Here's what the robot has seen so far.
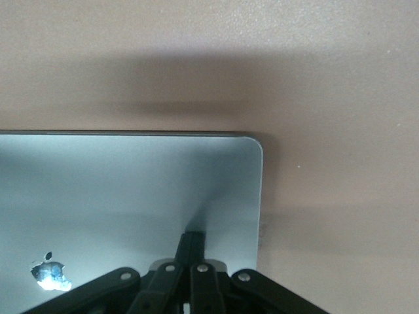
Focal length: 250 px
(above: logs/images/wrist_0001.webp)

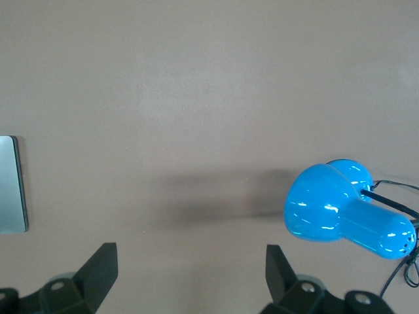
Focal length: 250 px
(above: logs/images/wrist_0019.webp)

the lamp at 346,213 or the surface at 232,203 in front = The lamp at 346,213.
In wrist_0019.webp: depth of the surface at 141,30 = 0.511 m.
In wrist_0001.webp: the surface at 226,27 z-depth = 0.122 m.
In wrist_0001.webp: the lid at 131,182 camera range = 0.152 m.
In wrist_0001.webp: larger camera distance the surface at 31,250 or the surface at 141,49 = The surface at 31,250.
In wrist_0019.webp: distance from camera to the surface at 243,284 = 0.590 m.
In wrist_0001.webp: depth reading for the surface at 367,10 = 0.113 m.
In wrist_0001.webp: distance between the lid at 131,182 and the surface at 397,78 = 0.151 m.
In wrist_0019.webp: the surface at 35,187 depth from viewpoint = 0.545 m.
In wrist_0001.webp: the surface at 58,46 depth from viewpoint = 0.134 m.
